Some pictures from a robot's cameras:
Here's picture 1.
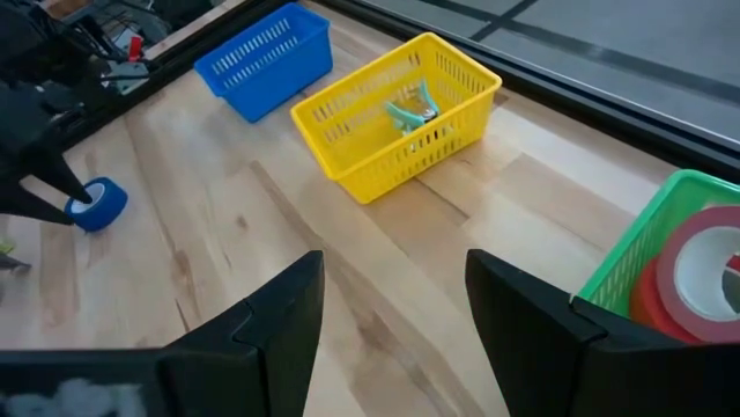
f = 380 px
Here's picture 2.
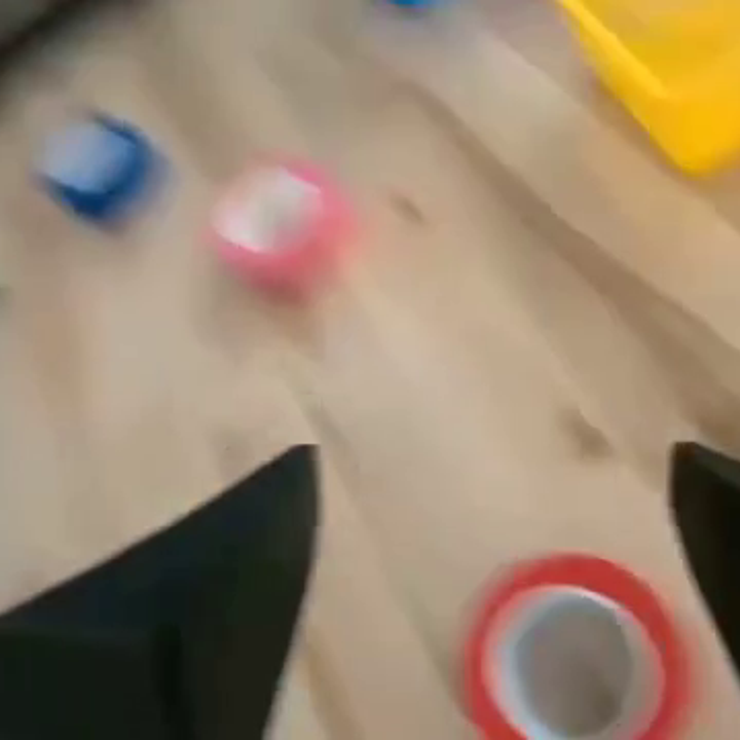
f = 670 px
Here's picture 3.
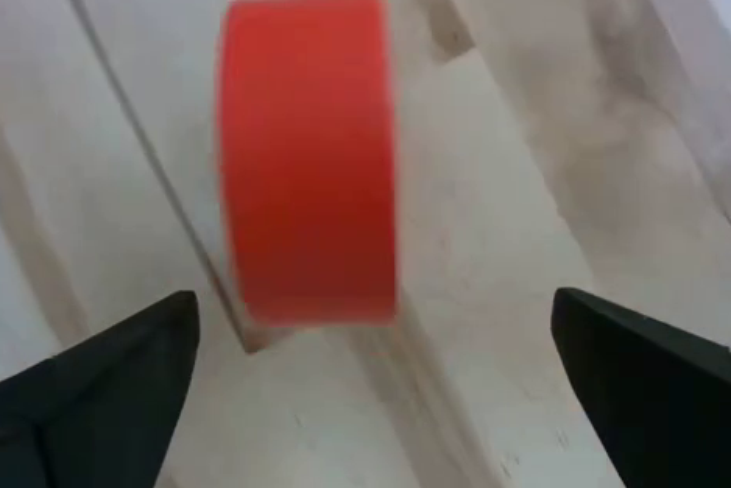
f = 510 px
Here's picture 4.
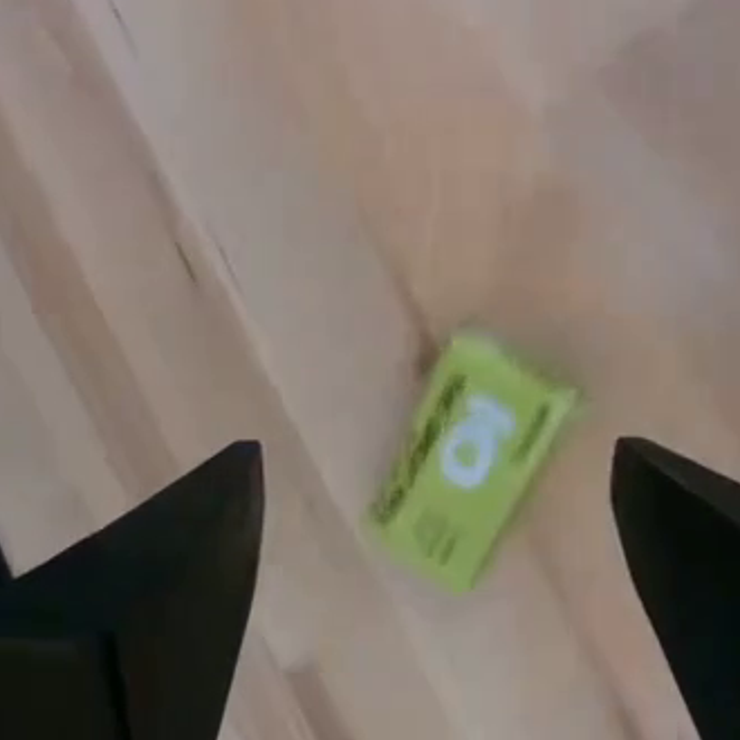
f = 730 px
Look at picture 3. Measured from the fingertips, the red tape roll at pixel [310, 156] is 41 mm away.
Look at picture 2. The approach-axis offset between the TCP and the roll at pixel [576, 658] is 62 mm.
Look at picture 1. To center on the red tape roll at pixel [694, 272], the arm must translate right.
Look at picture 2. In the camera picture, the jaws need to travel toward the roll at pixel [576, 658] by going down.
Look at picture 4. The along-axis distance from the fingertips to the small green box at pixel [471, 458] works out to 39 mm.
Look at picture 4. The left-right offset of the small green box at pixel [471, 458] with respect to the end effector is 7 mm to the right.
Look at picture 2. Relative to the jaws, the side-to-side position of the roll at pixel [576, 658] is 28 mm to the right.
